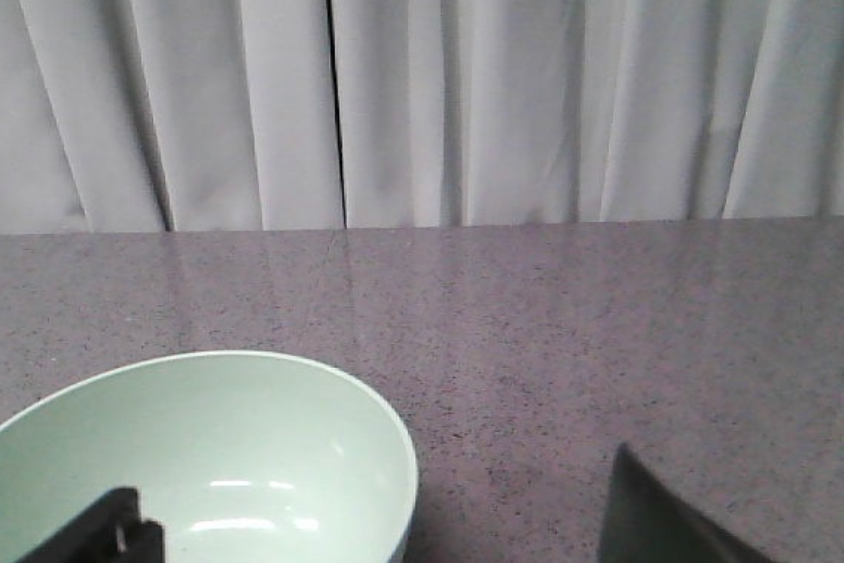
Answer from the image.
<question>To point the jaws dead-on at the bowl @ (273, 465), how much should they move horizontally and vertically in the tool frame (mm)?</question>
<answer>left: 54 mm / down: 135 mm</answer>
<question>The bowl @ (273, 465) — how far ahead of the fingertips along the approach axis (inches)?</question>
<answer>around 9.8 in</answer>
